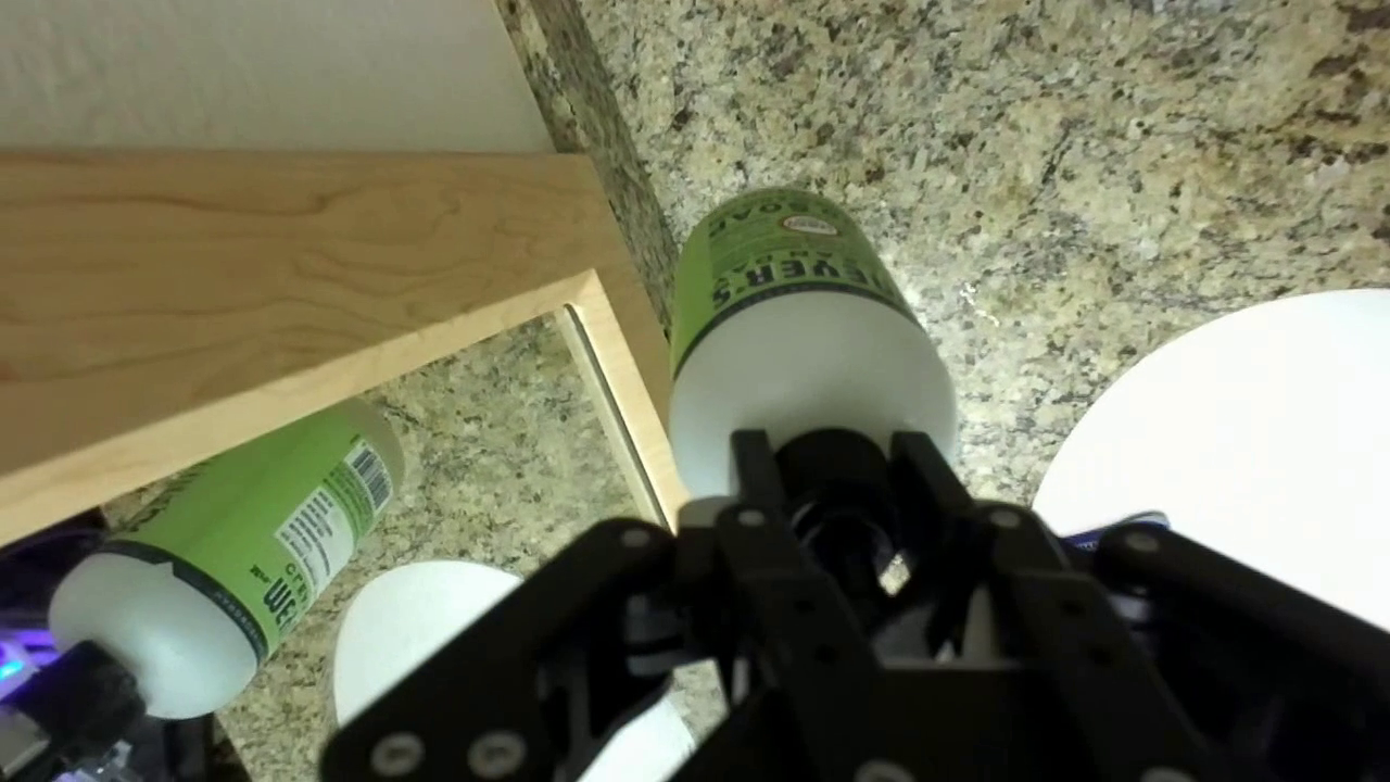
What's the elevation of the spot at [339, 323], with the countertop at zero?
It's 29.9 centimeters up.
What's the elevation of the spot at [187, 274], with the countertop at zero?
Its height is 33.4 centimeters.
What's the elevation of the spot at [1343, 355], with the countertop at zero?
It's 0.0 centimeters up.
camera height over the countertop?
The camera is at 48.0 centimeters.
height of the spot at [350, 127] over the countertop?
Its height is 24.2 centimeters.
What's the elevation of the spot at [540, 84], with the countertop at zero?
It's 7.8 centimeters up.
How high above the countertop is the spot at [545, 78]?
It's 7.8 centimeters up.
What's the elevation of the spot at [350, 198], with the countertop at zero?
Its height is 27.3 centimeters.
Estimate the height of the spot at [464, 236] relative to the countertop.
Its height is 22.7 centimeters.
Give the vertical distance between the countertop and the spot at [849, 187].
Its height is 0.0 centimeters.
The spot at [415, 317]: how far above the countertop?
It's 26.9 centimeters up.
